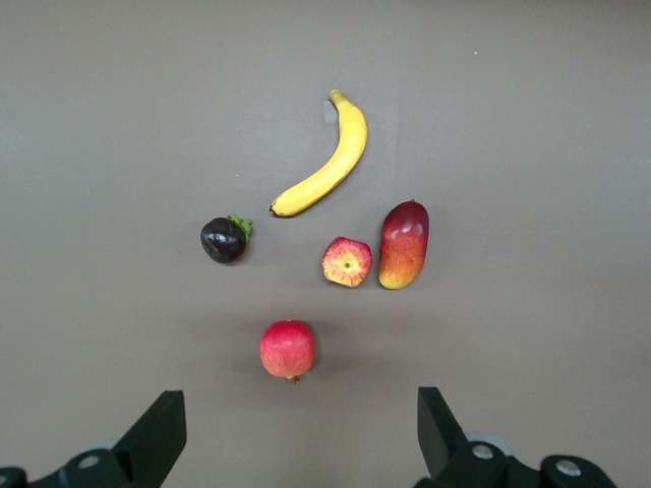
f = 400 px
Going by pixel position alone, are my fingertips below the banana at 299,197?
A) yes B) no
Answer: A)
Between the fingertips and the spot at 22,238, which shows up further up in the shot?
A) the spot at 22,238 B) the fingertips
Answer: A)
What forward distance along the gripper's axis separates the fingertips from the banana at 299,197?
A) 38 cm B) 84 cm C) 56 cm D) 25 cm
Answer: A)
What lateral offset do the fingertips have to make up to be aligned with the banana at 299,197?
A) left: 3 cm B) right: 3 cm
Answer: A)
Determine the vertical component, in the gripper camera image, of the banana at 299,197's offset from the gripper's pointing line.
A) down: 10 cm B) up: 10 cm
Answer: B)
